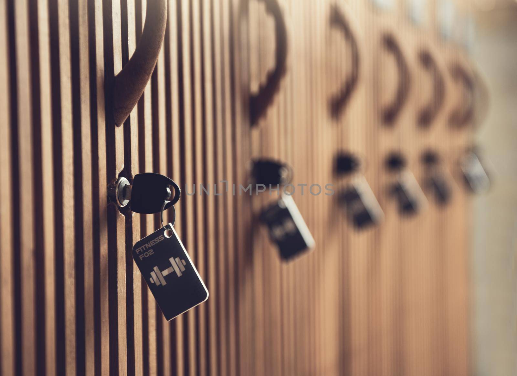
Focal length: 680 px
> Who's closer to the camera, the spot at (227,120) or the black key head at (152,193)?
Looks like the black key head at (152,193).
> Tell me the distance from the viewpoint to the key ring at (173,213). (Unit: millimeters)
It's roughly 441 millimeters from the lens.
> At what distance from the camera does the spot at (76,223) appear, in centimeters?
Roughly 41.6 centimeters from the viewpoint.
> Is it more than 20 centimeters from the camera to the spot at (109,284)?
Yes
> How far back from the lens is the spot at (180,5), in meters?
0.535 meters.
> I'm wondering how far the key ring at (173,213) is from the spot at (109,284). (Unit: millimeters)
Somewhere around 63 millimeters.
